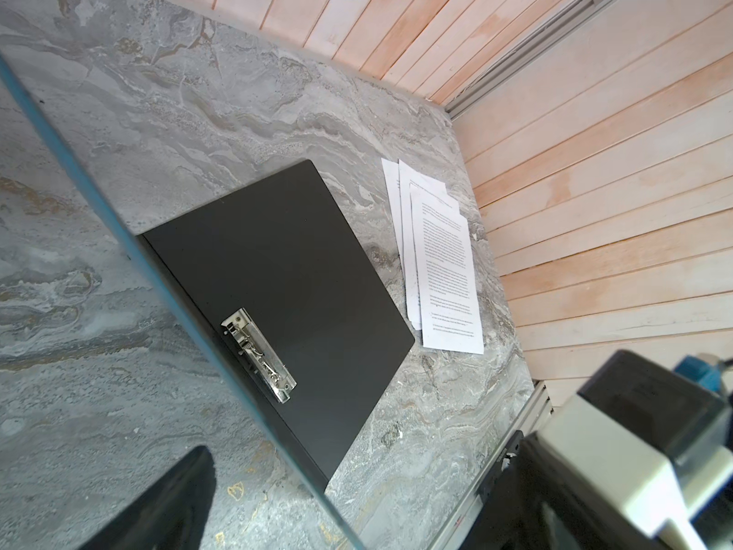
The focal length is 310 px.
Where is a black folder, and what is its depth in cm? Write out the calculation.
Position in the image: (264, 250)
Endpoints: (222, 197), (372, 410)
Apparent size = √((372 - 222)² + (410 - 197)²) = 261 px
True size ≈ 30.5 cm
Depth = focal length × true size / apparent size = 310 × 30.5 / 261 = 36.2 cm
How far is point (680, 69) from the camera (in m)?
0.579
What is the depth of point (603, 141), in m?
0.668
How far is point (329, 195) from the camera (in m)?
0.450
